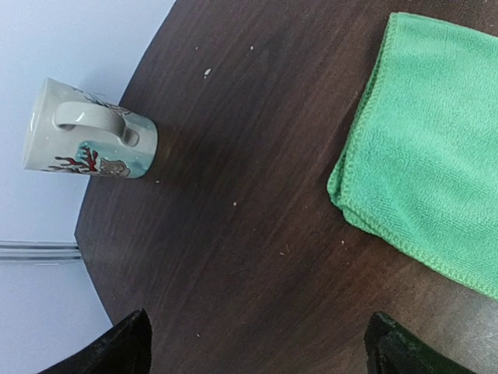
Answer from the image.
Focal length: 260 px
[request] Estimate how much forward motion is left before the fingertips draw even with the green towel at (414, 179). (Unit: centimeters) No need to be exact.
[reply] 6 centimeters
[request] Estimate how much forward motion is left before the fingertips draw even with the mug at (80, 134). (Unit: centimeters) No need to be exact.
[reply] 13 centimeters
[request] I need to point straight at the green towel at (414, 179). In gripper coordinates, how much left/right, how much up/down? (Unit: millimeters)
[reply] right by 86 millimeters / up by 42 millimeters
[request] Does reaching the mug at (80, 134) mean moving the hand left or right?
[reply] left
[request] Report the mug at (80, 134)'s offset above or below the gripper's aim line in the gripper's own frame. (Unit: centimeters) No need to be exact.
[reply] up by 6 centimeters
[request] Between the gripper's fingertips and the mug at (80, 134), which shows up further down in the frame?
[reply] the gripper's fingertips
